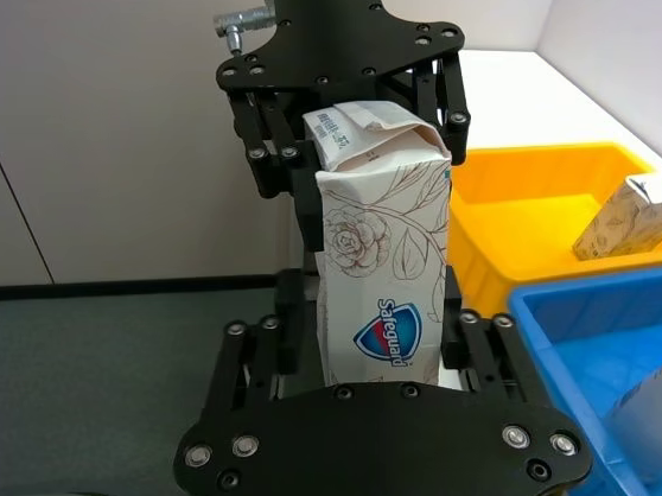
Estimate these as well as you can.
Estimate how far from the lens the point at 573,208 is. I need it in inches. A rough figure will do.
Depth: 21 in.
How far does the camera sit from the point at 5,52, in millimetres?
It's roughly 803 mm from the lens.
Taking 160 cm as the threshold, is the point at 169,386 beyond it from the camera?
no
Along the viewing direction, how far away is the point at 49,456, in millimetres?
Around 932 mm.
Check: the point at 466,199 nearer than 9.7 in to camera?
no
